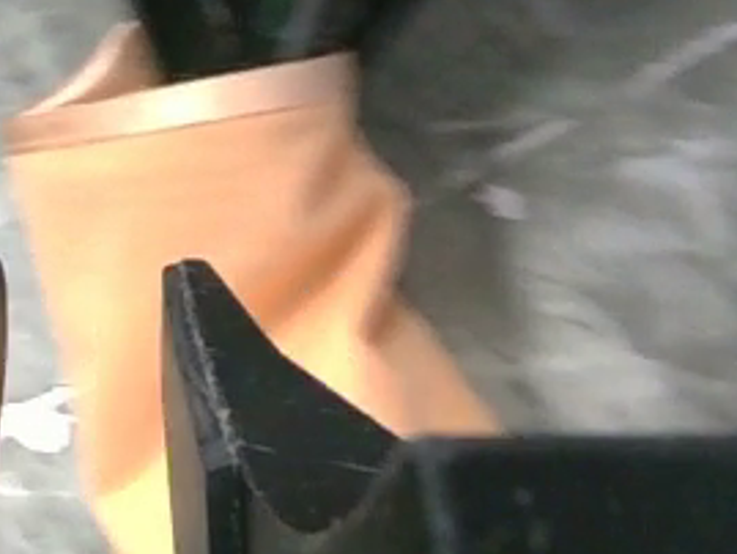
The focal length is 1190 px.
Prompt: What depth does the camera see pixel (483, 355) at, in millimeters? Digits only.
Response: 269

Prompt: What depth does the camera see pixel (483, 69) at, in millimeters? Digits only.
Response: 277

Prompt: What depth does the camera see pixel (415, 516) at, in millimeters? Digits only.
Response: 37

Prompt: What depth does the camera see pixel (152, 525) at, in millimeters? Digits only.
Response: 252

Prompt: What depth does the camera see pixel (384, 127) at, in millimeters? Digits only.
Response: 282

